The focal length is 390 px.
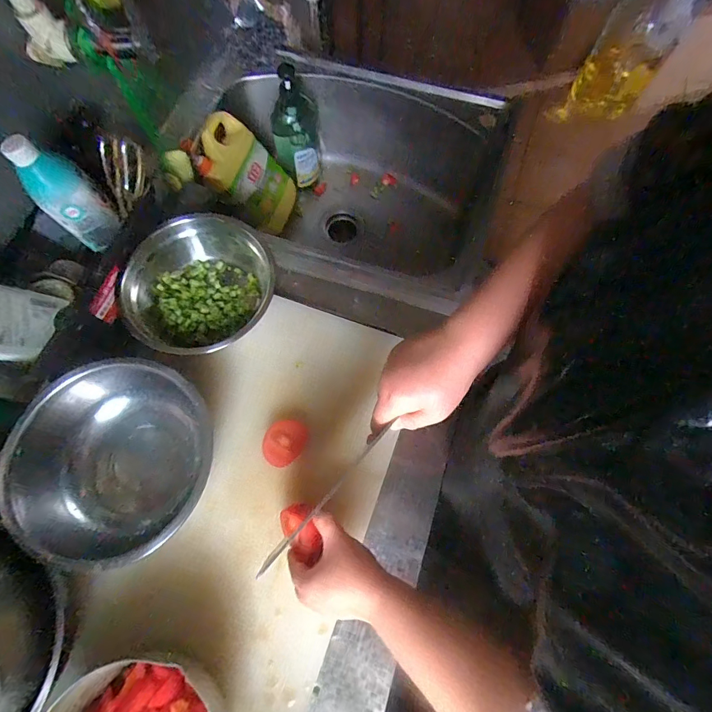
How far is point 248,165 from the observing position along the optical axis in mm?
813

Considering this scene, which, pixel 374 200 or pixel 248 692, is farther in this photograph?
pixel 374 200

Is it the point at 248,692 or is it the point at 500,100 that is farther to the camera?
the point at 500,100

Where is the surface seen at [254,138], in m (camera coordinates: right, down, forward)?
(-0.216, -0.461, 0.822)

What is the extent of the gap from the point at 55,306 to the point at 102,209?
0.468 ft

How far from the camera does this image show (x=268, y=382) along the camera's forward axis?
52.4 cm

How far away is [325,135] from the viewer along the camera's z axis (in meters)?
0.93

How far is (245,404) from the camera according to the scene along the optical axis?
509 mm

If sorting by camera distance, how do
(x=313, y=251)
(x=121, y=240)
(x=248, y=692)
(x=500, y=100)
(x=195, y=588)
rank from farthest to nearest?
(x=500, y=100)
(x=313, y=251)
(x=121, y=240)
(x=195, y=588)
(x=248, y=692)

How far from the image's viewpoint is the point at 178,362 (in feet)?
1.64

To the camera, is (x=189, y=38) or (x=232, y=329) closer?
(x=232, y=329)

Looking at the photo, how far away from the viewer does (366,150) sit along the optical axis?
94.2cm

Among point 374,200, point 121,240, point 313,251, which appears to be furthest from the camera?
point 374,200

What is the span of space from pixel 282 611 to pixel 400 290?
18.10 inches

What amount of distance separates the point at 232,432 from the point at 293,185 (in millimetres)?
631

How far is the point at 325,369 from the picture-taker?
1.797 ft

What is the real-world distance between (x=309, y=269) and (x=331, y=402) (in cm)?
22.3

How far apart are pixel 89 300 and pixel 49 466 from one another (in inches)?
8.36

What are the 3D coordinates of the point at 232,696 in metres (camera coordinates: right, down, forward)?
(-0.132, 0.367, 0.417)

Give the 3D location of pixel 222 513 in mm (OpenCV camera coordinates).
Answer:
(-168, 198, 487)

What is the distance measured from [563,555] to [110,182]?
0.66m

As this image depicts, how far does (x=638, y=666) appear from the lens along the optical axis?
0.561 ft

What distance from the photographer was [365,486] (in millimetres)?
500
